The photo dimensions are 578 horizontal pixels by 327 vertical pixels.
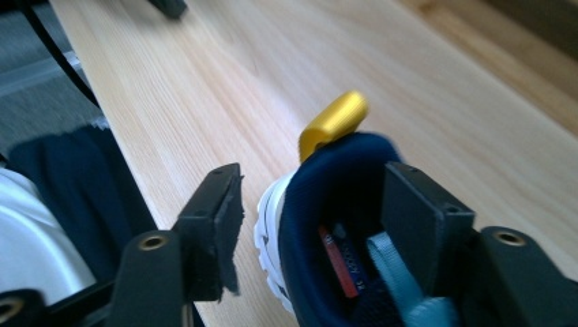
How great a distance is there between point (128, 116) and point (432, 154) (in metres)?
0.242

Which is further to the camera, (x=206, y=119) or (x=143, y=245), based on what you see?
(x=206, y=119)

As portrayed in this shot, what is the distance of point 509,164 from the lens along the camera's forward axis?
22.8 centimetres

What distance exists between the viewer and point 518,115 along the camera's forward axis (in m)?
0.251

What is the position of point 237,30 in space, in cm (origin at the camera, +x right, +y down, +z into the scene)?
(-5.0, -13.1, 29.1)

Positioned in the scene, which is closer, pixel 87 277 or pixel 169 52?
pixel 87 277

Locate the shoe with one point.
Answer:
(307,225)

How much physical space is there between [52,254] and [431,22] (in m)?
0.385

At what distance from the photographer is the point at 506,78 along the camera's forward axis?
26.9 centimetres

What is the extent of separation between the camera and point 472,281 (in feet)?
0.219

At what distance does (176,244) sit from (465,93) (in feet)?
0.914

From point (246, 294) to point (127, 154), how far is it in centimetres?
13.4

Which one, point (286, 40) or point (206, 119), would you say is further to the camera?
point (286, 40)

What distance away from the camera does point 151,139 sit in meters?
0.227

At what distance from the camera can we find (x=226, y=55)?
10.81 inches

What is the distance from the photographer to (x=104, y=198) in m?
0.238

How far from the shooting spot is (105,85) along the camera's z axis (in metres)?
0.252

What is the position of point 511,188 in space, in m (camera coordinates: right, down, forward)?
(0.165, 0.019, 0.218)
